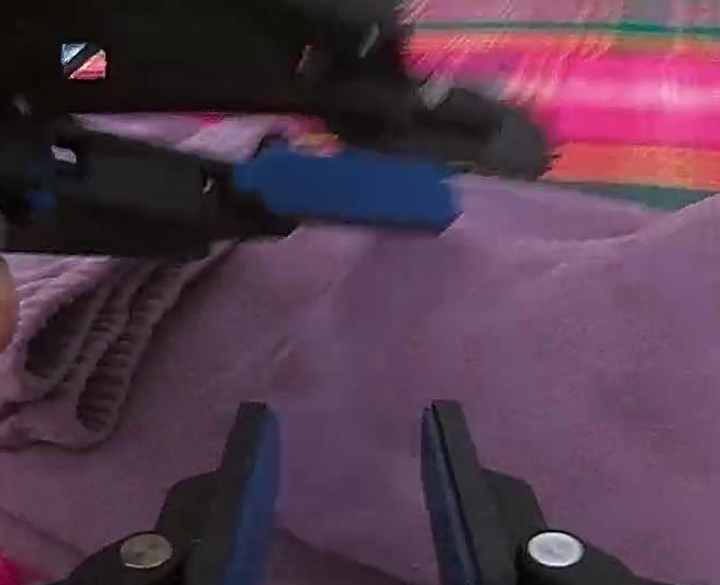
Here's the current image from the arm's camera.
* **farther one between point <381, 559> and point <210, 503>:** point <381, 559>
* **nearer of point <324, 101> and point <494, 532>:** point <494, 532>
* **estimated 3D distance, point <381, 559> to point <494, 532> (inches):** 2.2
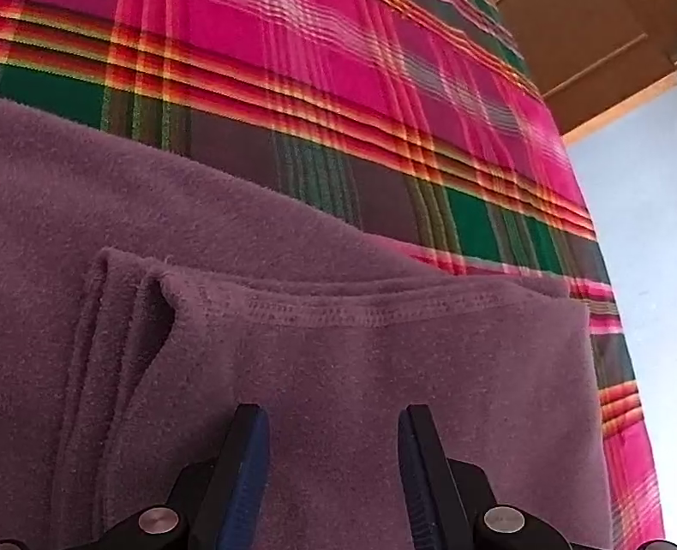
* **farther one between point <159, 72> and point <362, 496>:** point <159, 72>
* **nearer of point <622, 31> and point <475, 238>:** point <475, 238>
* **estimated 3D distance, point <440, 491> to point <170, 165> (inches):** 3.9
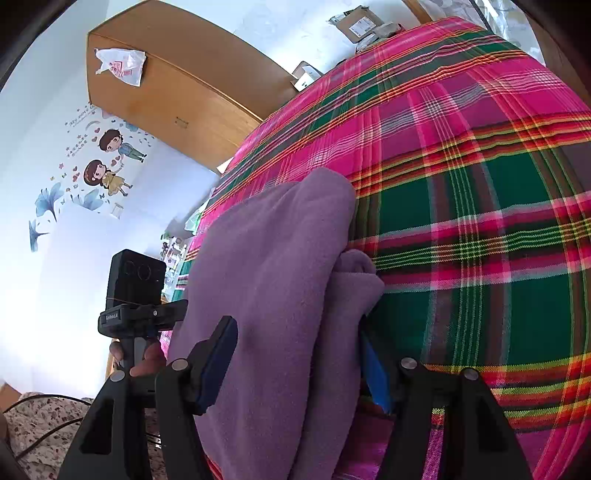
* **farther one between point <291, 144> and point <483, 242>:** point <291, 144>
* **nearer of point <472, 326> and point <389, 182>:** point <472, 326>
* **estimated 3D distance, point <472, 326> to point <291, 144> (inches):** 12.1
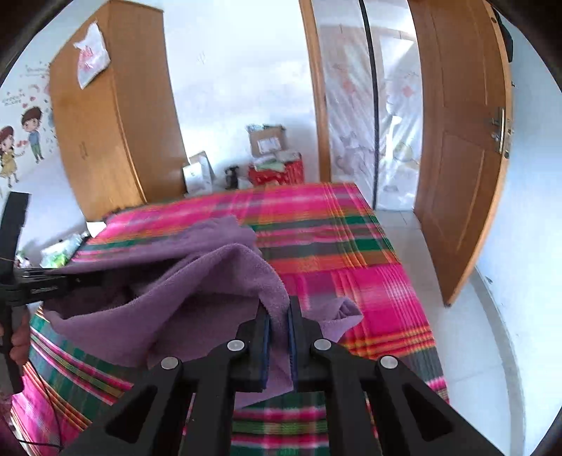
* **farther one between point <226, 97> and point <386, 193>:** point <386, 193>
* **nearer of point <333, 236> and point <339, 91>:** point <333, 236>
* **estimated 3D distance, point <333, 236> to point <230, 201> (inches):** 11.0
